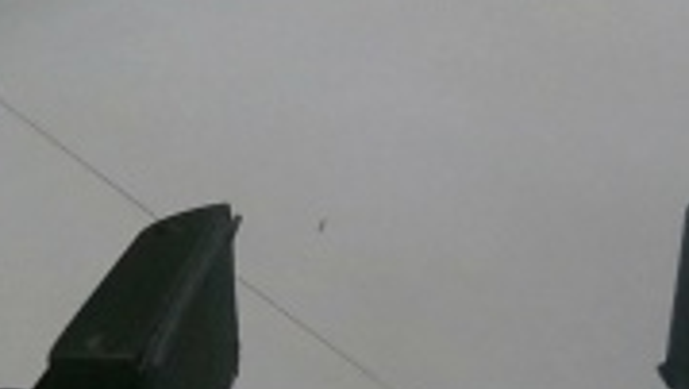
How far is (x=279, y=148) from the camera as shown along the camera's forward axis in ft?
0.792

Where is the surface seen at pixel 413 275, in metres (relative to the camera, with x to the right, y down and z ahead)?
(0.017, 0.020, 0.203)

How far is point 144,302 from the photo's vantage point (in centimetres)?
8.0

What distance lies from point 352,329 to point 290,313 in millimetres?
16

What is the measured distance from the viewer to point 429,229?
0.212 meters

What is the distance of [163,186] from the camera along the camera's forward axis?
238 millimetres

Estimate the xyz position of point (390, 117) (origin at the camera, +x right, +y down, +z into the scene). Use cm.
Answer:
(1.4, -2.2, 24.2)

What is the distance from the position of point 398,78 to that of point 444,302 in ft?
0.273

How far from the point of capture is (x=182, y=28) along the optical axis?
289mm

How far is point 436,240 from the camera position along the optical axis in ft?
0.684

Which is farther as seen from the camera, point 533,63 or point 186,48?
point 186,48

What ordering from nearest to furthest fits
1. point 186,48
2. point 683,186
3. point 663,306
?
1. point 663,306
2. point 683,186
3. point 186,48

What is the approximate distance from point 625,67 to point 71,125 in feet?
0.552

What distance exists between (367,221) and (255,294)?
3.4 cm

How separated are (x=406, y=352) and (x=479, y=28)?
11.9 cm

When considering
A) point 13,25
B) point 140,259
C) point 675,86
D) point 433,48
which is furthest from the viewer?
point 13,25

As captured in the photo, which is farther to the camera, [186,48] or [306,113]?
[186,48]

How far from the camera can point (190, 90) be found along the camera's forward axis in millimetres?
266

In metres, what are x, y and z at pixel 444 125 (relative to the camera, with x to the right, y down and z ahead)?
(0.029, -0.019, 0.237)

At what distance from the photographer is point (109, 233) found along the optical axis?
22.9 centimetres

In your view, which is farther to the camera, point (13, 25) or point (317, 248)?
point (13, 25)

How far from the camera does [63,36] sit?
297 mm

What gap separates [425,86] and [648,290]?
93 millimetres
